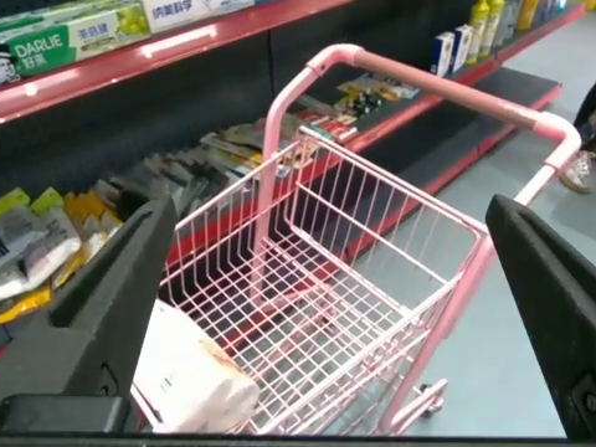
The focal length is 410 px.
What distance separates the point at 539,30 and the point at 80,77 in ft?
6.111

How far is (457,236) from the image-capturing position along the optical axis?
5.261ft

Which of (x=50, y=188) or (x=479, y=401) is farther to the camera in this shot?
(x=479, y=401)

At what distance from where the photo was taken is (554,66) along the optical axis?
251.1cm

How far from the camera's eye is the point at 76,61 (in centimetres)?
58.3

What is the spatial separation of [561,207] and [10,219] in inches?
76.06

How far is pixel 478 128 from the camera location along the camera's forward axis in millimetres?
1899

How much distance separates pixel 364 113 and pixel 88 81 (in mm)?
782

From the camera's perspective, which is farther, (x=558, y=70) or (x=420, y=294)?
(x=558, y=70)

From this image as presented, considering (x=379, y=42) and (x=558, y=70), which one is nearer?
(x=379, y=42)

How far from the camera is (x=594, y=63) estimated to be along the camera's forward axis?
99.35 inches

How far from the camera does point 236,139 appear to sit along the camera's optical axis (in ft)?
3.593

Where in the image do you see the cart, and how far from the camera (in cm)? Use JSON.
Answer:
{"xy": [447, 91], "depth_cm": 58.2}

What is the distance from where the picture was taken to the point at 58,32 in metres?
0.554

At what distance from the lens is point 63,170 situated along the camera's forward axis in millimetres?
926

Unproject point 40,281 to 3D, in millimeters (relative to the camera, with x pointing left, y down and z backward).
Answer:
(520, 117, -806)

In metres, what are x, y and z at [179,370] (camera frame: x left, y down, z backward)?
(0.141, 0.175, -0.476)

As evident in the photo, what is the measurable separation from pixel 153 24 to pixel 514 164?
1.800 m
